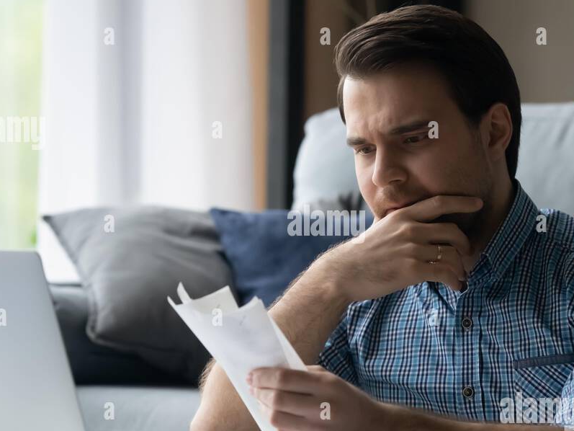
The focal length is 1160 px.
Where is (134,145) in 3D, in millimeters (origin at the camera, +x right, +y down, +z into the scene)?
(-423, -192, 3252)

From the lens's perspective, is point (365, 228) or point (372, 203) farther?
point (365, 228)

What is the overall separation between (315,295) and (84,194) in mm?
1800

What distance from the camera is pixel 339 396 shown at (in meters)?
1.00

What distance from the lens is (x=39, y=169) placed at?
3.15 m

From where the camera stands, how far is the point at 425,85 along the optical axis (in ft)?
4.47

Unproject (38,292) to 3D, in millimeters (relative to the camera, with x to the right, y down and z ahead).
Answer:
(-217, 67, 1025)

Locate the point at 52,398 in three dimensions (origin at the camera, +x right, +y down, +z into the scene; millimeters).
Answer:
(-211, 165, 1054)

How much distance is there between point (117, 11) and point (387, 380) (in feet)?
6.62

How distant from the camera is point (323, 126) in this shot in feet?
8.25

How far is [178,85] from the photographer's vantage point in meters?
3.25

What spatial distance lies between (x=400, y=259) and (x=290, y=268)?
878 millimetres

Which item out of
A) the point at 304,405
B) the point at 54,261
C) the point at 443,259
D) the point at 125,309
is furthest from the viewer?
the point at 54,261

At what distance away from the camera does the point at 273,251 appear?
7.33 ft

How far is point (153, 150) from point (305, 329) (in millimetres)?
1878

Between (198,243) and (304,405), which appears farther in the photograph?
(198,243)

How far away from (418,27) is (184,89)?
1944 millimetres

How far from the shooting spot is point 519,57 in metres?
3.64

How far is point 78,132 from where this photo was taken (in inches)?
123

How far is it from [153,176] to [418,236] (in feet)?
6.44

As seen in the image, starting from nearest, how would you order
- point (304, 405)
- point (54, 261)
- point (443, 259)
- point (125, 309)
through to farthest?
point (304, 405), point (443, 259), point (125, 309), point (54, 261)

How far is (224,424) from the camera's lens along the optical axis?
1340mm

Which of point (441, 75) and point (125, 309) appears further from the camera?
point (125, 309)
